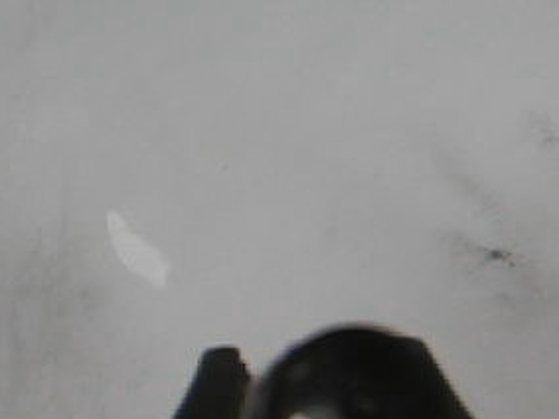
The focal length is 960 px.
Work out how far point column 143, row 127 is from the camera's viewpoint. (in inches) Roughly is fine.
9 inches
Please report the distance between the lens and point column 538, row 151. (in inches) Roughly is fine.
7 inches
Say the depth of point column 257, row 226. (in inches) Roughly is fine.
8 inches
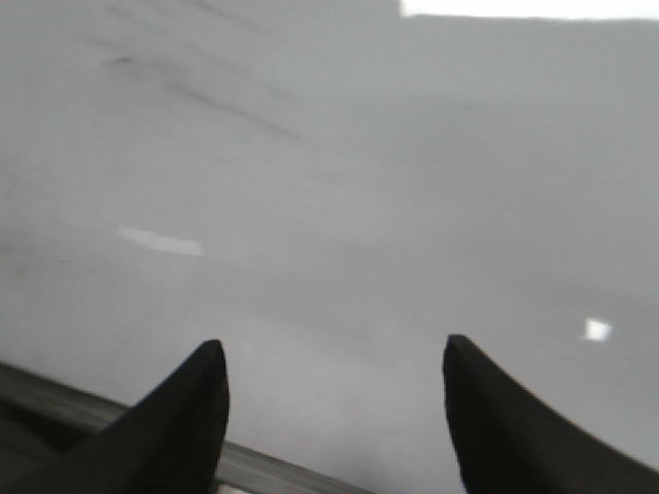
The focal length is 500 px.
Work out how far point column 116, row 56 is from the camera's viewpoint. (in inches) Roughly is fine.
11 inches
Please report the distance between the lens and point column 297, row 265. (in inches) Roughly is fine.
10 inches
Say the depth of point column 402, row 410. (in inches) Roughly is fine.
10 inches
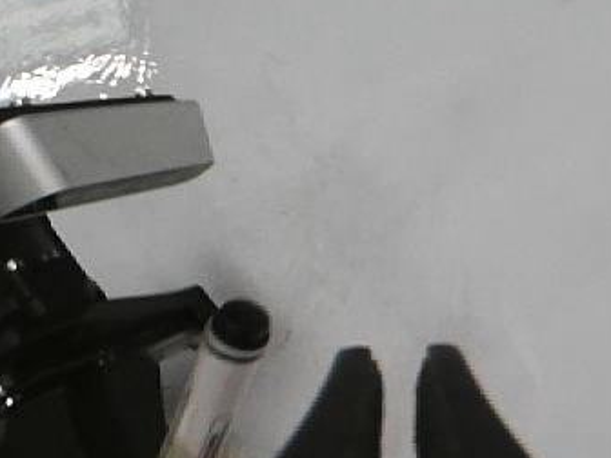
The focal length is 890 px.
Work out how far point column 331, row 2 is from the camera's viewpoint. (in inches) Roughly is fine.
17 inches
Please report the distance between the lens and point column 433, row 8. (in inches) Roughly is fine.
15 inches
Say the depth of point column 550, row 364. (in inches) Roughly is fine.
12 inches
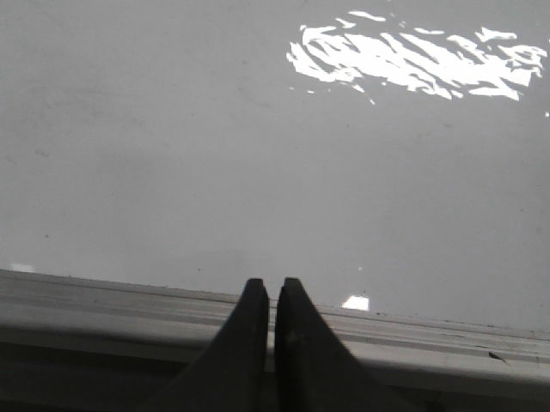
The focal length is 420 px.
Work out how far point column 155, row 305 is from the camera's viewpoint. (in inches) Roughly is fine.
6 inches
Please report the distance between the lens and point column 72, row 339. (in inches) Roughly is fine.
5 inches
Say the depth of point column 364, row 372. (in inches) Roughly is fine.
3 inches
